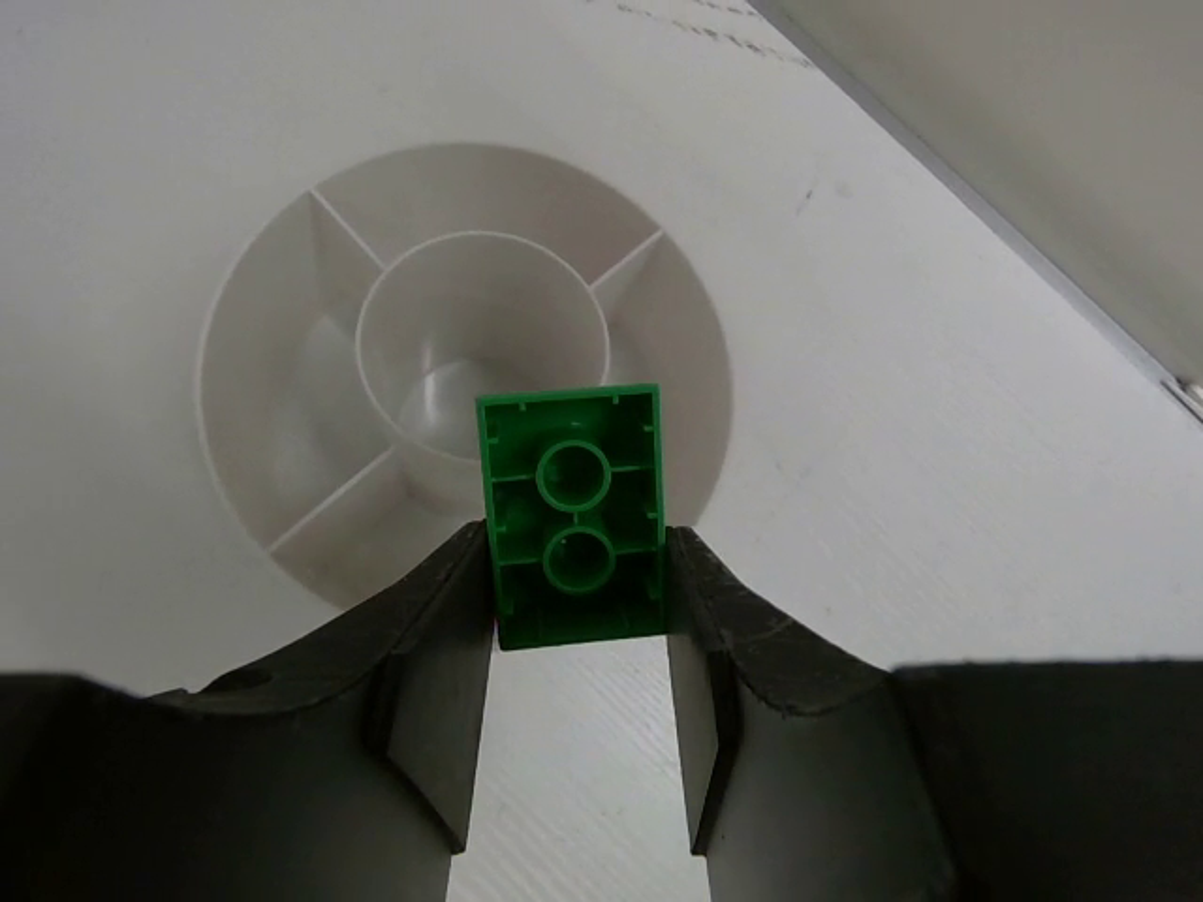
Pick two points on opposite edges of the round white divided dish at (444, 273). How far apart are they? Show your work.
Physical span ≈ 14.7 cm
Edge pixels: (199, 420), (710, 298)
Span in pixels = √((710 - 199)² + (420 - 298)²) = 525 px
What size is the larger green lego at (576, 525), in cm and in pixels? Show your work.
Physical span ≈ 4.7 cm
Edge pixels: (567, 392), (585, 641)
Span in pixels = √((585 - 567)² + (641 - 392)²) = 250 px
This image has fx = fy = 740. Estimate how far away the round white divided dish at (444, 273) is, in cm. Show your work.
Distance from the camera = focal length × physical span / span in pixels = 740 × 14.7 / 525 = 20.7 cm
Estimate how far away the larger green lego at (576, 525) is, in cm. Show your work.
Distance from the camera = focal length × physical span / span in pixels = 740 × 4.7 / 250 = 13.9 cm
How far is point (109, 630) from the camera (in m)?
0.25
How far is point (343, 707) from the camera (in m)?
0.06
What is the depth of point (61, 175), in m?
0.28
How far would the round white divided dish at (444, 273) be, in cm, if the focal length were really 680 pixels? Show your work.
Distance from the camera = focal length × physical span / span in pixels = 680 × 14.7 / 525 = 19.0 cm
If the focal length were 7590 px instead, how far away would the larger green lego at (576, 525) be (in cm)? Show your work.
Distance from the camera = focal length × physical span / span in pixels = 7590 × 4.7 / 250 = 142.7 cm
